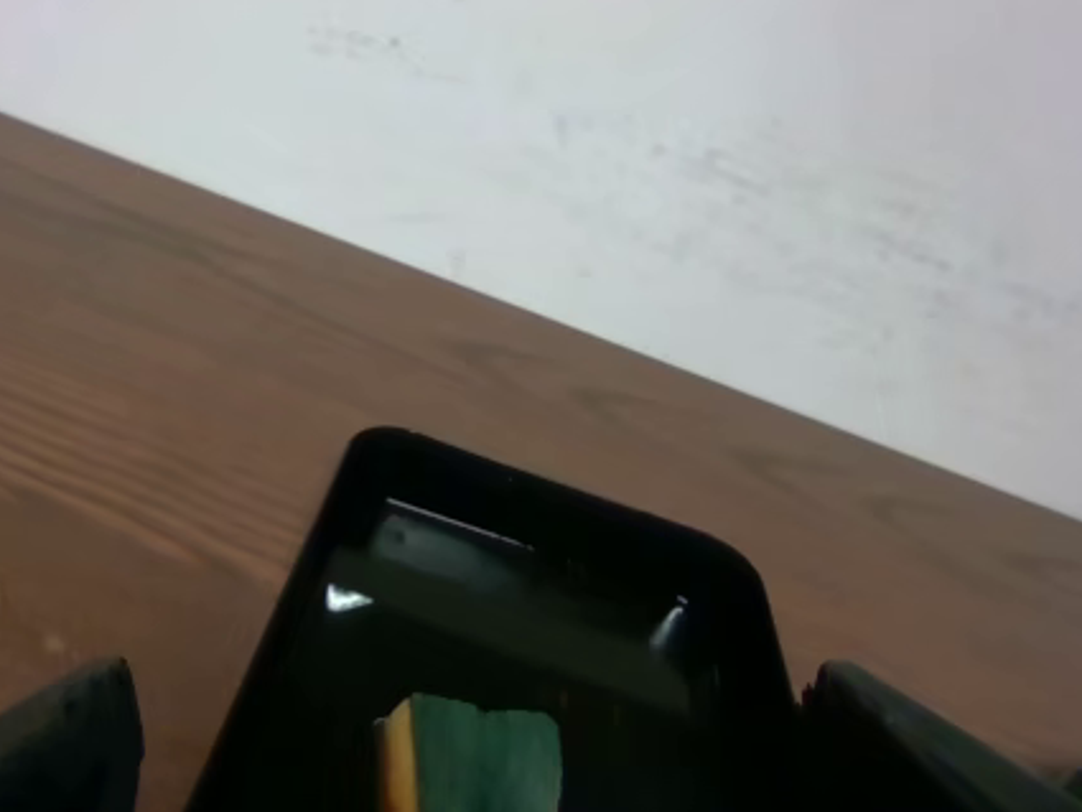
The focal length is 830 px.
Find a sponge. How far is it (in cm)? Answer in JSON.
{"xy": [472, 780], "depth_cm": 24.2}
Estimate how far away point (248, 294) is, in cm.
49.5
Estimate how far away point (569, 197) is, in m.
0.550
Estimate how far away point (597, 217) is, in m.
0.555
